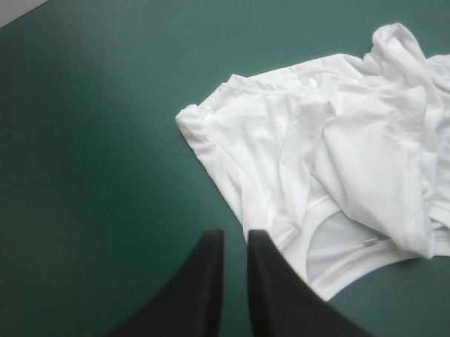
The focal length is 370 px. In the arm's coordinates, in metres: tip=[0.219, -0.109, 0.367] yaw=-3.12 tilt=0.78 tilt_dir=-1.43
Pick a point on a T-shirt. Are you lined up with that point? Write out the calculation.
T-shirt: at (333, 147)
Going straight down, the gripper lands at: (272, 297)
Error right in the image: about 0.086 m
Error up in the image: about 0.165 m
Image right, in the arm's axes = (cos(yaw), sin(yaw)) = (cos(-3.12), sin(-3.12)) = (-1.000, -0.022)
Image up, in the arm's axes = (-sin(yaw), cos(yaw)) = (0.022, -1.000)
Move = error right * image right + error up * image up = 0.086 * (-1.000, -0.022) + 0.165 * (0.022, -1.000) = (-0.082, -0.167) m
Goal = tip + move = (0.219, -0.109) + (-0.082, -0.167) = (0.137, -0.276) m
Distance to move = sqrt((-0.082)^2 + (-0.167)^2) = 0.186 m
Lined up (within 0.02 m)? 0.186 >= 0.02, so no
